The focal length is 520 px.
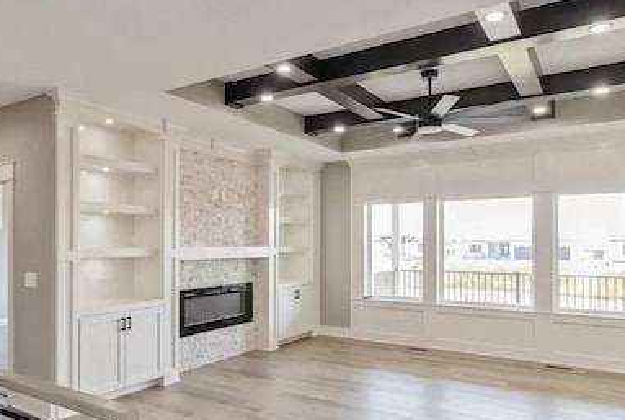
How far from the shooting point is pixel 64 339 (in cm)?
394

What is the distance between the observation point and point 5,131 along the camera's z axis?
4409 mm

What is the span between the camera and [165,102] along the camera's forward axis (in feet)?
14.5

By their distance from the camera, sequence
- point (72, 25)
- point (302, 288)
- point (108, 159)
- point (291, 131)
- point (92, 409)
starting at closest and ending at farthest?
point (92, 409), point (72, 25), point (108, 159), point (291, 131), point (302, 288)

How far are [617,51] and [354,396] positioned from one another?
3461 millimetres

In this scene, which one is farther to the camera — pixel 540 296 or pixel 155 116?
pixel 540 296

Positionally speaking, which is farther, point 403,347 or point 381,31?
point 403,347

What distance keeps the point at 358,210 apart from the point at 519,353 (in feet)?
9.10

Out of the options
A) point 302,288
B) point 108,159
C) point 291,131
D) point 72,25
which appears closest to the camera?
point 72,25

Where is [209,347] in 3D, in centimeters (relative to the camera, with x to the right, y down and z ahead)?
(-119, 158, 579)

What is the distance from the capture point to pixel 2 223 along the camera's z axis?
8256 millimetres

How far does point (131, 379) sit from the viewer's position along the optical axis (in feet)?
14.9

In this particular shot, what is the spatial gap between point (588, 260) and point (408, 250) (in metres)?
2.07

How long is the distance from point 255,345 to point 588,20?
488 centimetres

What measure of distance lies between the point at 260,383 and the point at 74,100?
309 centimetres

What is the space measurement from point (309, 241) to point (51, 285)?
14.1 ft

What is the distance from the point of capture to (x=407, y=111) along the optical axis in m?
5.61

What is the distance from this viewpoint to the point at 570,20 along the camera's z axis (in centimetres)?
337

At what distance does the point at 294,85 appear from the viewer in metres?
4.37

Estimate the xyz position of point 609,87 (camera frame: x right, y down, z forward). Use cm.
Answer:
(238, -97, 468)

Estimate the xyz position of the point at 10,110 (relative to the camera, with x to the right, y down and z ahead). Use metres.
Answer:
(-2.65, -0.88, 4.38)

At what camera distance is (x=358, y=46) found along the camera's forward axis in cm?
401

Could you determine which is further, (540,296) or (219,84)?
(540,296)
